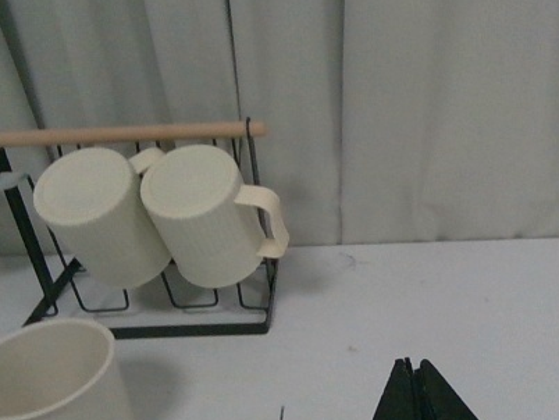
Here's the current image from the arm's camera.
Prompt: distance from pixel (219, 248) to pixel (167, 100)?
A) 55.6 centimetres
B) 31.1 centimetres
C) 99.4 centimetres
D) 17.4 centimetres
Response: D) 17.4 centimetres

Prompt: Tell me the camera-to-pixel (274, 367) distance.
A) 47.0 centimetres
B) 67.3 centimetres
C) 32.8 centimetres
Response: A) 47.0 centimetres

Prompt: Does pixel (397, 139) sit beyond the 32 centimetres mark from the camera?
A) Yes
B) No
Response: A) Yes

